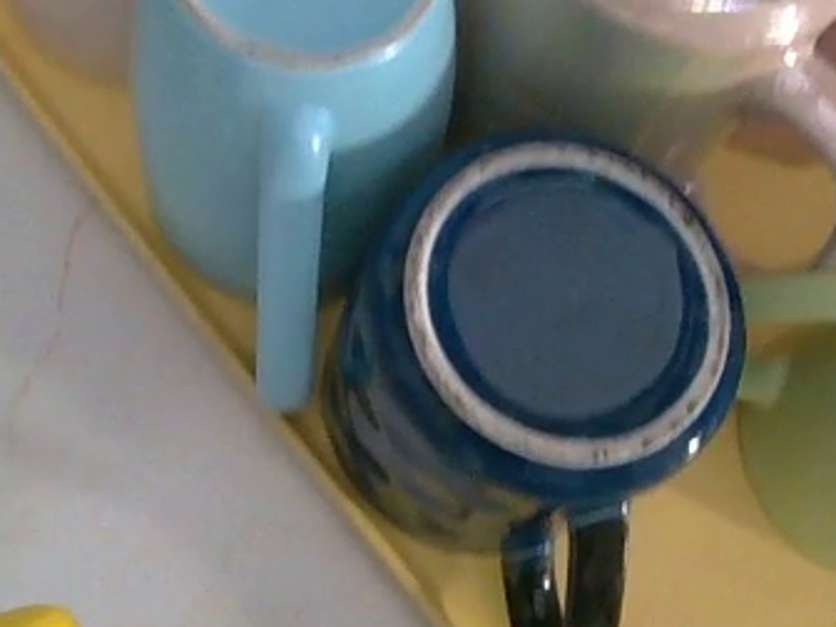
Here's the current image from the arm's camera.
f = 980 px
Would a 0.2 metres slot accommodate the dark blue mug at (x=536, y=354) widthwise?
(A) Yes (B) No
A
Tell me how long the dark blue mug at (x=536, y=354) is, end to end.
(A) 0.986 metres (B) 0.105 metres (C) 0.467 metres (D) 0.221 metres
B
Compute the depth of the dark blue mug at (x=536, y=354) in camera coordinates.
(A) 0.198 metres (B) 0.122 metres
A
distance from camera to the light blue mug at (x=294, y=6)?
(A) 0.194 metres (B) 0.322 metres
A
